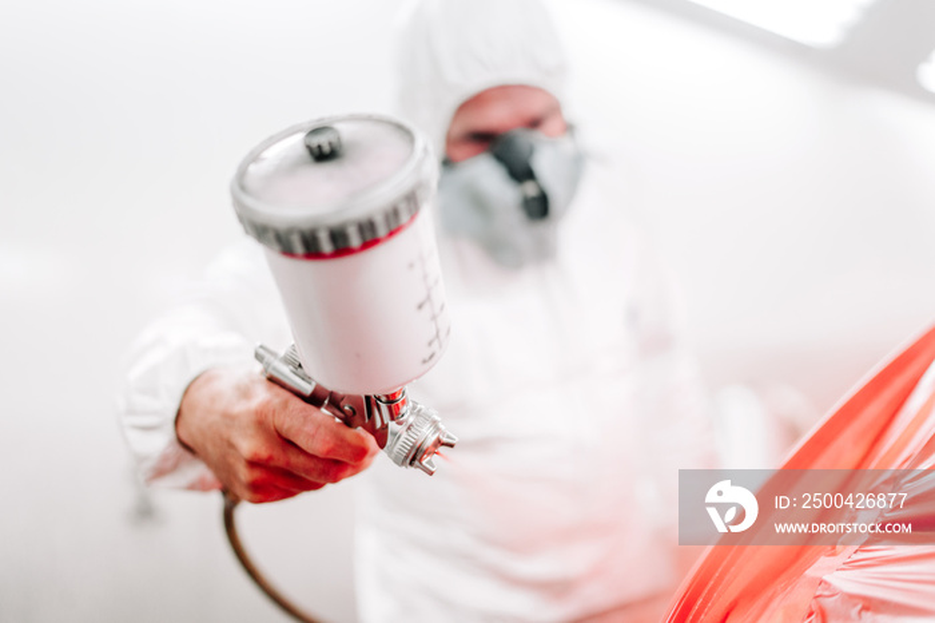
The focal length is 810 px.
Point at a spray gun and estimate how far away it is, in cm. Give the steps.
Position in the image: (366, 412)
Edge pixels: (254, 353), (452, 447)
Size in pixels = √((452 - 254)² + (447 - 353)²) = 219 px
Actual size ≈ 11.7 cm
Distance = focal length × actual size / size in pixels = 810 × 11.7 / 219 = 43.3 cm
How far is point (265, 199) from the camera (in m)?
0.337
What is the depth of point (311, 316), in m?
0.360
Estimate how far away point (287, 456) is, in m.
0.510
